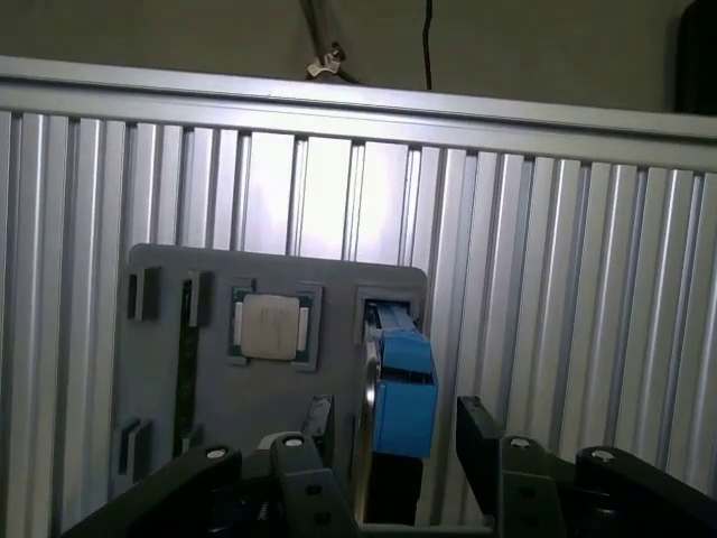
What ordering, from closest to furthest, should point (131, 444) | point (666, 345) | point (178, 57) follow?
point (131, 444) < point (666, 345) < point (178, 57)

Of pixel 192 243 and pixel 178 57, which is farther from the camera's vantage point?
pixel 178 57

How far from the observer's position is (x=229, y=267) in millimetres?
294

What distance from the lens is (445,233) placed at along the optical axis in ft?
0.989

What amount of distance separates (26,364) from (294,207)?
0.222 meters

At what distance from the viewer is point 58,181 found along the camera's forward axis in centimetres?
30.2

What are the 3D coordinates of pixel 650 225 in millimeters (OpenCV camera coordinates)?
(200, -34, 302)

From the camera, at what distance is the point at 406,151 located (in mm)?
298

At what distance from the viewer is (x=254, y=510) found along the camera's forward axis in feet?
0.345

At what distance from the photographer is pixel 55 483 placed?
31.7 cm

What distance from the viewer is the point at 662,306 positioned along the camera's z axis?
1.000 ft

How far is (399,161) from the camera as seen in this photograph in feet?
0.979

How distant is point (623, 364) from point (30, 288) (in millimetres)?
420

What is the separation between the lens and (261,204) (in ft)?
0.986

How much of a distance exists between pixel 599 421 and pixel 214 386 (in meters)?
0.270

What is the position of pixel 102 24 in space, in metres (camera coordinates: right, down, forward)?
(-0.594, -0.580, 1.013)

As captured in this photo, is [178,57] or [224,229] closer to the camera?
[224,229]

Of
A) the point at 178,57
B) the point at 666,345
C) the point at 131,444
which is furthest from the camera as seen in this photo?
the point at 178,57

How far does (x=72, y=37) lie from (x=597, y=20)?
47.91 inches

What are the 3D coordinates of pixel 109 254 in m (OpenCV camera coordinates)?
(-0.174, -0.014, 0.305)

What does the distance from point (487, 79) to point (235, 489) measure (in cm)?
109.0

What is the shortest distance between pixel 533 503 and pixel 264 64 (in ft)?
3.581

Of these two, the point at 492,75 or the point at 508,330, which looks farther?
the point at 492,75
